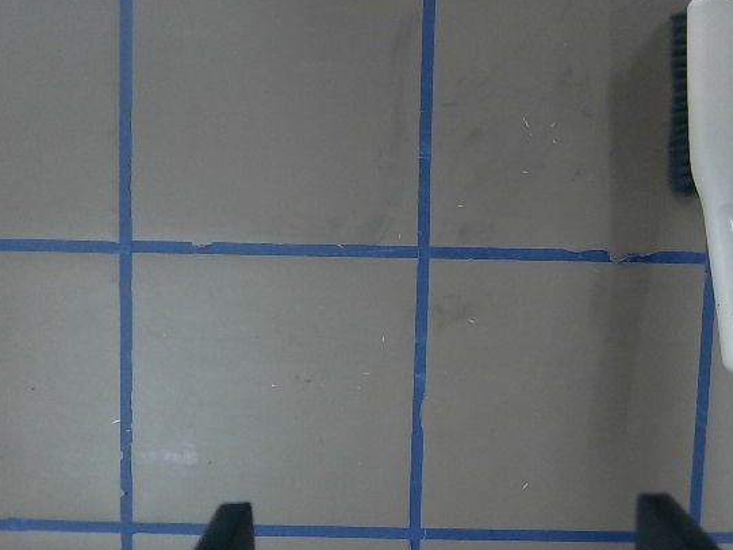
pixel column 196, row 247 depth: 52.0 centimeters
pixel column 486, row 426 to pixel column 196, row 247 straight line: 28.2 centimeters
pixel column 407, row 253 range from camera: 51.4 centimeters
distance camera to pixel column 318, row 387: 52.4 centimeters
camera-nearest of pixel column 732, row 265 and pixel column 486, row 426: pixel column 732, row 265
